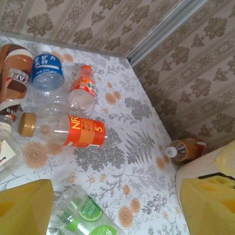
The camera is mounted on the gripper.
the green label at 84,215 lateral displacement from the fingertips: left by 4.5 cm
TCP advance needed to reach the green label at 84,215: 11.4 cm
